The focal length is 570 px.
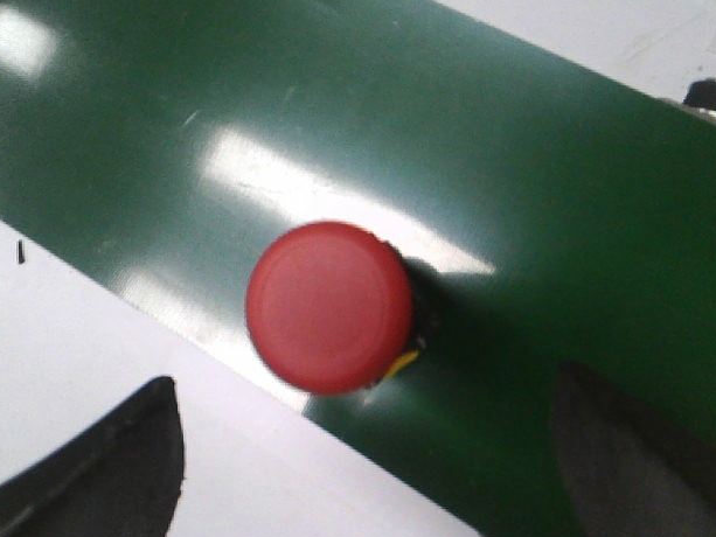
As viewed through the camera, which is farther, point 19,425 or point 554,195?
point 19,425

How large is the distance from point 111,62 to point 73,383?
0.544 ft

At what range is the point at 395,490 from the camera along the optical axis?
267 mm

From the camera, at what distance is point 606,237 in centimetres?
18.8

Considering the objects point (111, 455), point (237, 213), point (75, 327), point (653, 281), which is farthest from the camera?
point (75, 327)

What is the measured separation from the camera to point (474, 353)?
194 millimetres

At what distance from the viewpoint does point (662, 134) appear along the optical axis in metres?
0.19

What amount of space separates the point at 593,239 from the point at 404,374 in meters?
0.08

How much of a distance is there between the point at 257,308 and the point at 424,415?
105 mm

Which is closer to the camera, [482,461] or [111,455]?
[111,455]

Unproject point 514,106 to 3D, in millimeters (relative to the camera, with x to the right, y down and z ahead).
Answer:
(53, -55, 196)

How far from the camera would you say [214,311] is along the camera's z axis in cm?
21.2

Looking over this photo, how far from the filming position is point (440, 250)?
19.8 centimetres

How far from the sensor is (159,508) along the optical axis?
10.4 centimetres

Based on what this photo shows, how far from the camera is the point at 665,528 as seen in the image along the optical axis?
79mm

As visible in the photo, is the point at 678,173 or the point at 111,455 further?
the point at 678,173

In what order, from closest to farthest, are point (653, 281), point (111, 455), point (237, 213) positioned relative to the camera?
point (111, 455)
point (653, 281)
point (237, 213)

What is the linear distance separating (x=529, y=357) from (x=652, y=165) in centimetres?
7.4

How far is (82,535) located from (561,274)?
0.16 meters

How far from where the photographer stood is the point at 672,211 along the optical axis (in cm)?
18.5

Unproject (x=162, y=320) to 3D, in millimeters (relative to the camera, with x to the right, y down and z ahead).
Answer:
(-72, 19, 215)

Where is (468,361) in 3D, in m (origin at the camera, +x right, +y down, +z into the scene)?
(0.037, 0.031, 0.195)

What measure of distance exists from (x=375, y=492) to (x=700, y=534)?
0.21 metres
